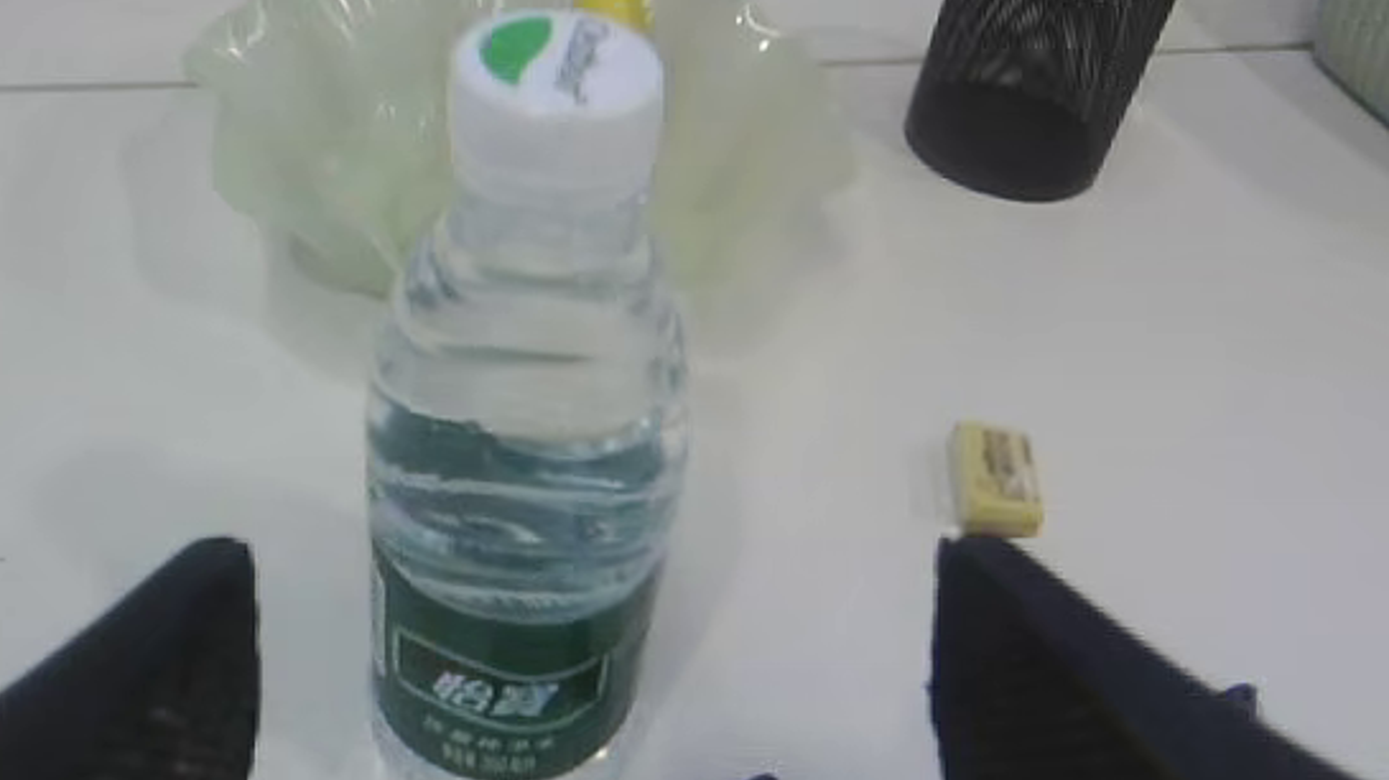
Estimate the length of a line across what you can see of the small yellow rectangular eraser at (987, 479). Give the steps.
Real size ≈ 2.4 cm
Edge pixels: (949, 483), (1035, 476)
Size in pixels = √((1035 − 949)² + (483 − 476)²) = 86 px
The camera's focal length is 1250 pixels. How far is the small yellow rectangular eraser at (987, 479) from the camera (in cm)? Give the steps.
Depth = focal length × real size ÷ size in pixels = 1250 × 2.4 ÷ 86 = 34.9 cm
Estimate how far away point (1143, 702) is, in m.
0.087
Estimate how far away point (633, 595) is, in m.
0.232
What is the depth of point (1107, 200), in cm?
50.3
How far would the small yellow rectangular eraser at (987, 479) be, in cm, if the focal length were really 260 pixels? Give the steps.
Depth = focal length × real size ÷ size in pixels = 260 × 2.4 ÷ 86 = 7.3 cm
